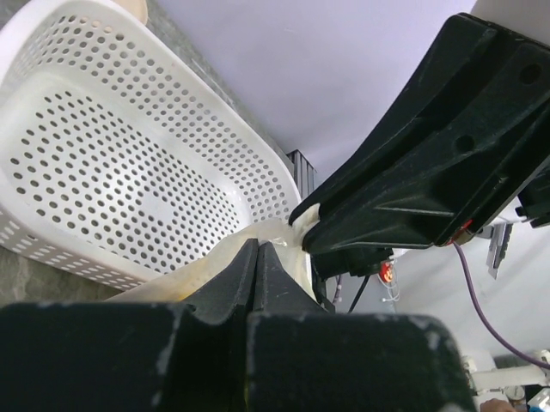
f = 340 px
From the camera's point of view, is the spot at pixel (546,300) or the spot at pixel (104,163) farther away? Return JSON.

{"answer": "spot at pixel (546,300)"}

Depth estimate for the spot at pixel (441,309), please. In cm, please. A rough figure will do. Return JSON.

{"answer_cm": 154}

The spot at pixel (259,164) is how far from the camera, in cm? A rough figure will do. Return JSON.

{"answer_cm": 47}

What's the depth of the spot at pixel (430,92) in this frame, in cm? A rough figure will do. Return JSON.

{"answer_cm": 15}

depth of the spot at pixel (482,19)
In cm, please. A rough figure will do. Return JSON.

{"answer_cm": 15}

